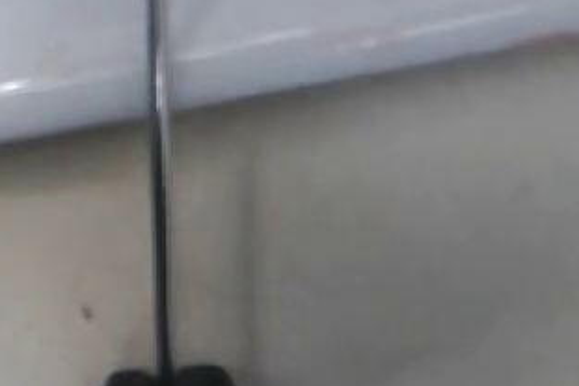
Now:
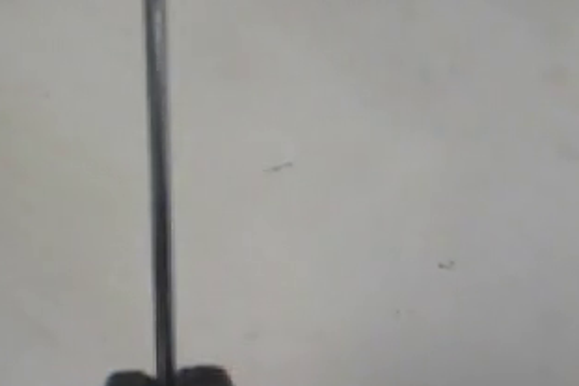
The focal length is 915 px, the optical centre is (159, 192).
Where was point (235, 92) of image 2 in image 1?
out of view
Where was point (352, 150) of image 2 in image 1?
out of view
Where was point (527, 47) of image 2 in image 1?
out of view
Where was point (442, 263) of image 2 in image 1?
out of view
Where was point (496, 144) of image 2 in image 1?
out of view
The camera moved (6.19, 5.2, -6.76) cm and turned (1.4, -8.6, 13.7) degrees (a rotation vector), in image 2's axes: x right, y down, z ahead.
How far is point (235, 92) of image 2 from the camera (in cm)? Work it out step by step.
In image 1: out of view, so can't triangulate
Depth ~ 18.6 cm
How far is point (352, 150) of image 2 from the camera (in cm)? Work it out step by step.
In image 1: out of view, so can't triangulate
Depth ~ 18.6 cm
